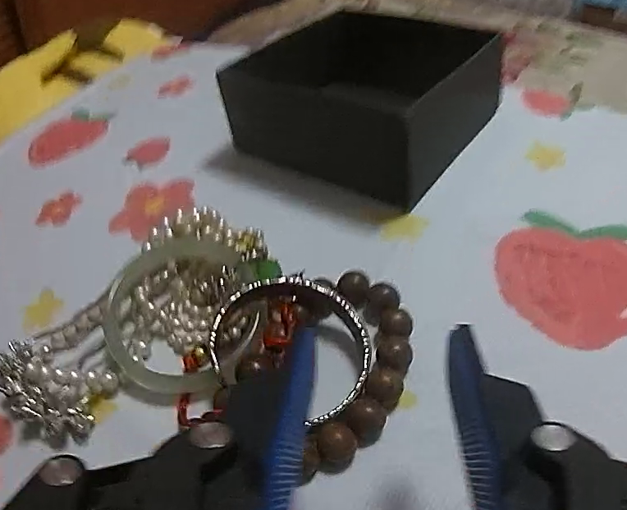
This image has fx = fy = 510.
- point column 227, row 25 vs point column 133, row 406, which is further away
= point column 227, row 25
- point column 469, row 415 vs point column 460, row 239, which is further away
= point column 460, row 239
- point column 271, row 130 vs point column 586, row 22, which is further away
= point column 586, row 22
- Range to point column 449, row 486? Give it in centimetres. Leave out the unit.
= 15.0
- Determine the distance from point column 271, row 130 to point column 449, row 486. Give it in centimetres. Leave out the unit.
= 20.5
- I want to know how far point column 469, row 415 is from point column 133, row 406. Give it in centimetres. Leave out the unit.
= 14.7
